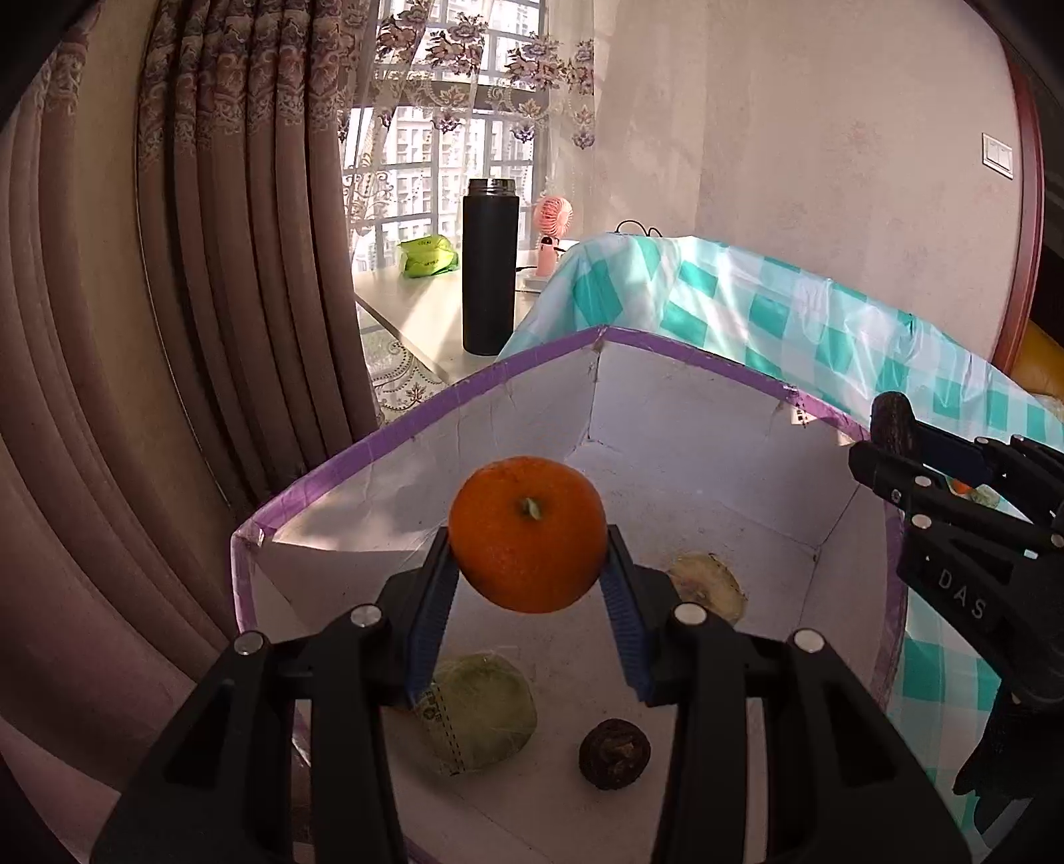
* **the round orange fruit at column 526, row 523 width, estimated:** 4.0 centimetres
